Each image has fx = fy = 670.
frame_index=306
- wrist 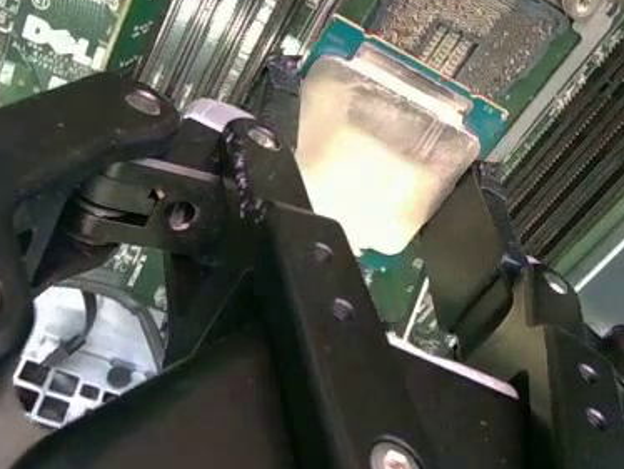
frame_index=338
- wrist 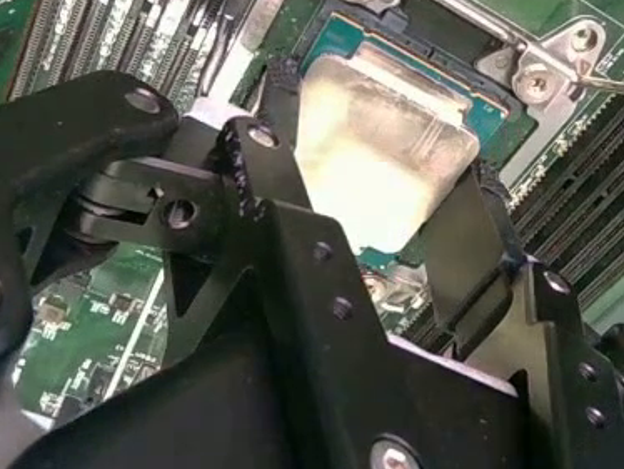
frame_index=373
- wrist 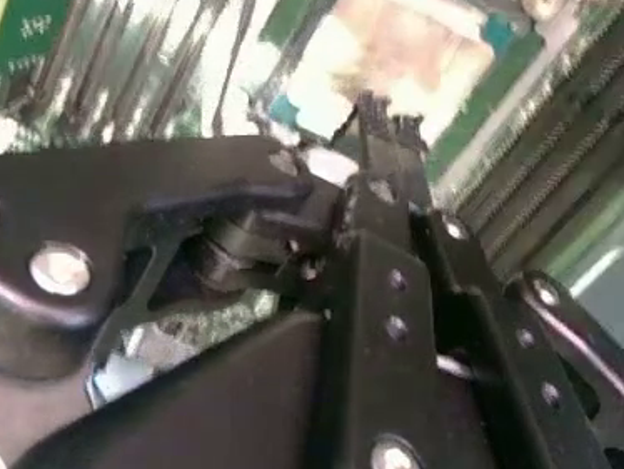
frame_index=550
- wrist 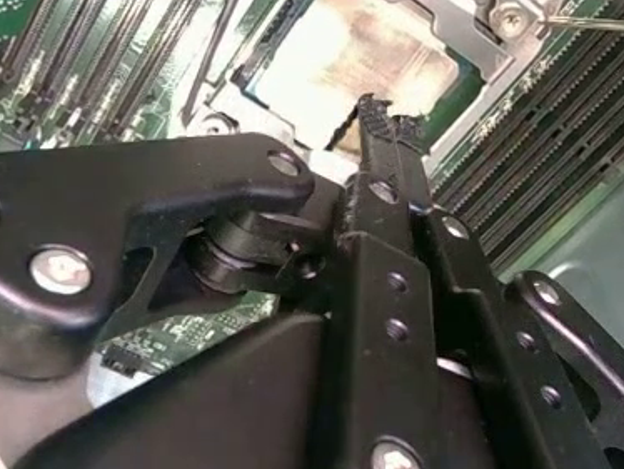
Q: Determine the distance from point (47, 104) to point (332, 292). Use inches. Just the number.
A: 4.8
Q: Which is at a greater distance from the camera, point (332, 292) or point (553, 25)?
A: point (553, 25)
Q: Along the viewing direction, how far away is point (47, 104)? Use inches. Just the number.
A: 7.0
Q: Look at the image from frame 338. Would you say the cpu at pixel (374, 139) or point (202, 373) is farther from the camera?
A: cpu at pixel (374, 139)
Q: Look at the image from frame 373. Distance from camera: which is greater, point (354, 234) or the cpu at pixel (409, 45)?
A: cpu at pixel (409, 45)
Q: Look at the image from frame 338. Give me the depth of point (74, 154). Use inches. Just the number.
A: 3.4
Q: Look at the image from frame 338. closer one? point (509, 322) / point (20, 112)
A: point (20, 112)
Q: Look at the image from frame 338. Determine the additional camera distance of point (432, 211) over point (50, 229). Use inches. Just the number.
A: 2.5
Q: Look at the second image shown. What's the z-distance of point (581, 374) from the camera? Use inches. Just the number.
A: 3.7
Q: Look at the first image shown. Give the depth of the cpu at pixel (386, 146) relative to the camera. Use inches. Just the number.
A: 5.6
